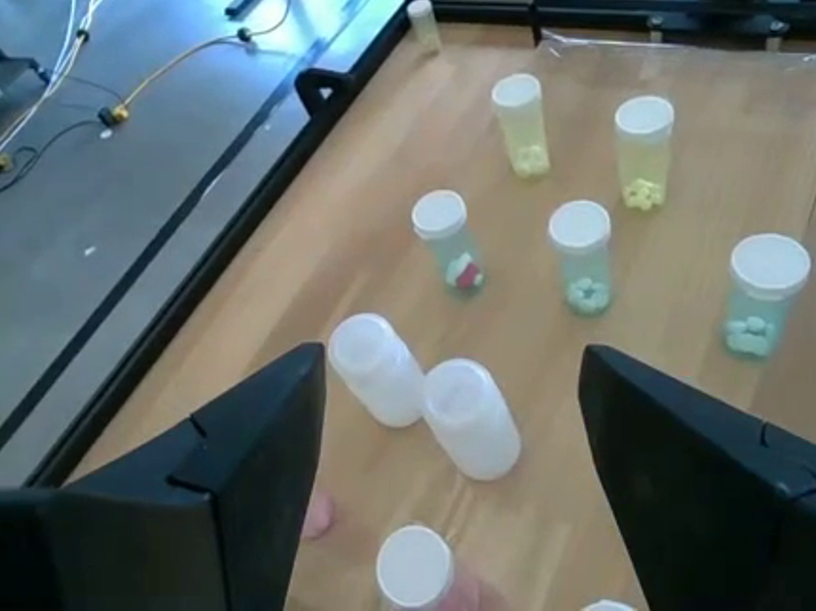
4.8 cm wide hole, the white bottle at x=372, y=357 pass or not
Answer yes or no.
Yes

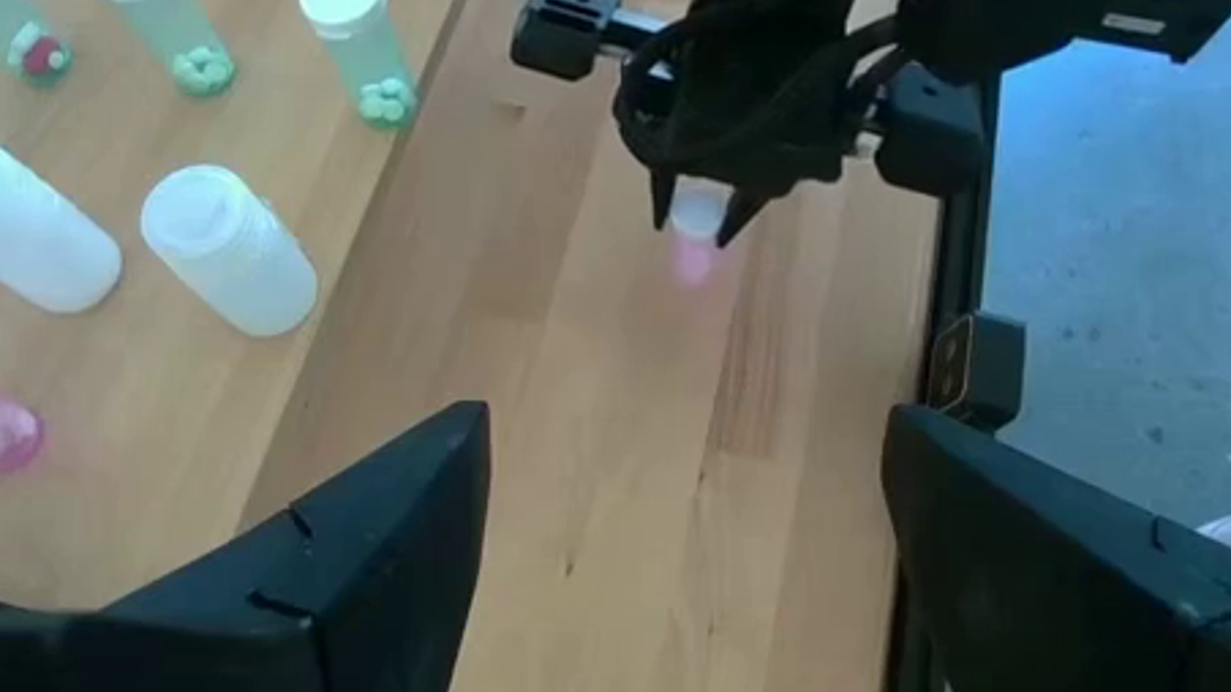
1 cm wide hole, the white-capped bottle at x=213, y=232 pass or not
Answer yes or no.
No

